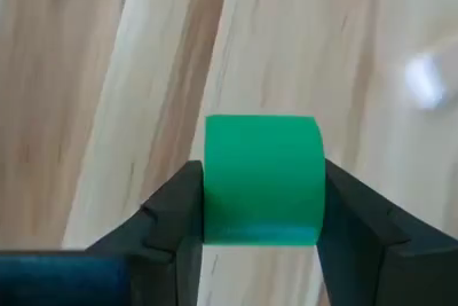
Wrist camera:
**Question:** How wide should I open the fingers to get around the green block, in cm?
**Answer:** around 3.0 centimeters

